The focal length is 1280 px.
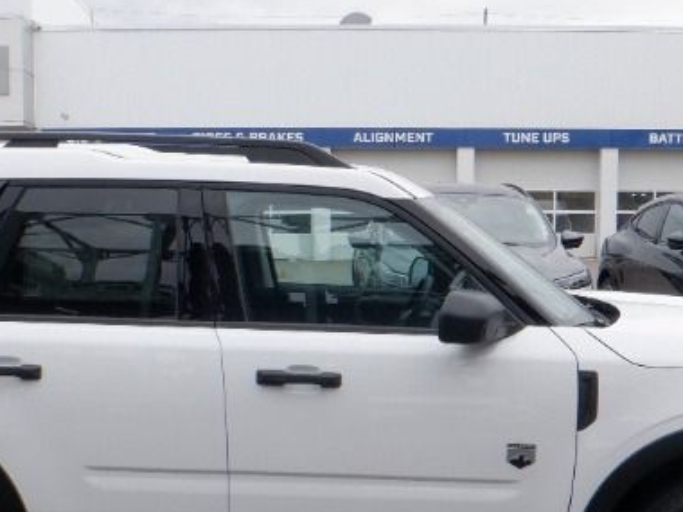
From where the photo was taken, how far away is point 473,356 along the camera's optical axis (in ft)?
13.6

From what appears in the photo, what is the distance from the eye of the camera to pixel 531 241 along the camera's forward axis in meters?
11.4

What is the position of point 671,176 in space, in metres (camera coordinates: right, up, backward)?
(8.85, 2.10, -35.05)

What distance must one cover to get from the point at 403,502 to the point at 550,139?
31.1 m

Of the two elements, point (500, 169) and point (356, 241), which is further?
point (500, 169)

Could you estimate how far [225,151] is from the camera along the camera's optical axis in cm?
487

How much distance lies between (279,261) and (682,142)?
3163 centimetres

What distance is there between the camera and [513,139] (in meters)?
34.6

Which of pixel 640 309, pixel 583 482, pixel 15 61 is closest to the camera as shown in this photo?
pixel 583 482

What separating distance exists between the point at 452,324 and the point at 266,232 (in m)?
0.77

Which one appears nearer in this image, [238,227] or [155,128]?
[238,227]

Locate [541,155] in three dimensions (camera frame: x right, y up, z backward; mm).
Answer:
(5380, 2683, -35002)

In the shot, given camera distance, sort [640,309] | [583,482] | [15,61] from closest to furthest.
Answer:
[583,482]
[640,309]
[15,61]

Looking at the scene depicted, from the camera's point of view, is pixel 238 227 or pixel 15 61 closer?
pixel 238 227

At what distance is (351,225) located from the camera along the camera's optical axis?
4389 mm

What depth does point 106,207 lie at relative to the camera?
4396mm

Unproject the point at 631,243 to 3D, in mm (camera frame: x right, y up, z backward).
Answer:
(2774, 113, -12411)

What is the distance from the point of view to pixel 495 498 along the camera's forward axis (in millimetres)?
4135

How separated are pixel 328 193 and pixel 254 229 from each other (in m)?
0.28

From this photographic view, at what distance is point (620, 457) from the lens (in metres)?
4.13

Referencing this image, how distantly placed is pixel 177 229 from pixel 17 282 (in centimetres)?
57

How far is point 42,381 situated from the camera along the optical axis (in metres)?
4.17

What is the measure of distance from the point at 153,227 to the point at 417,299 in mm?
934
